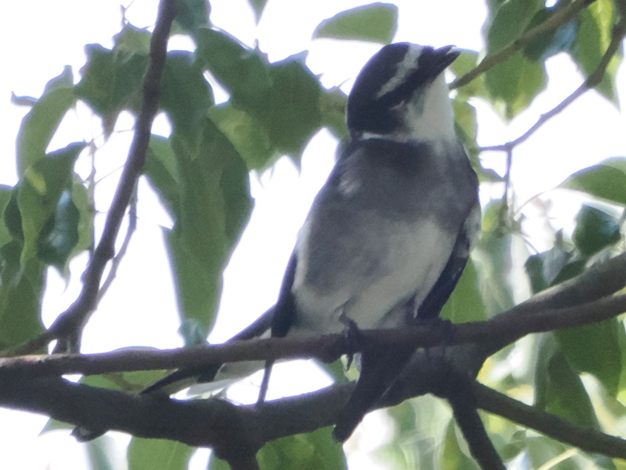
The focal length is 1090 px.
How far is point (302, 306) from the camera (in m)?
0.344
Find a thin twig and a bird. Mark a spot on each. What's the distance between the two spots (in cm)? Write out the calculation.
Thin twig: at (122, 247), depth ≈ 28.3 cm
Bird: at (379, 224), depth ≈ 32.7 cm
Offset in the image plane ≈ 6.9 cm
Depth offset = 32.7 - 28.3 = 4.4 cm
Total distance = √(offset in the image plane² + depth offset²) = √(6.9² + 4.4²) = 8.2 cm
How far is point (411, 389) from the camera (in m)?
0.306
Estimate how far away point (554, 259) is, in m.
0.289
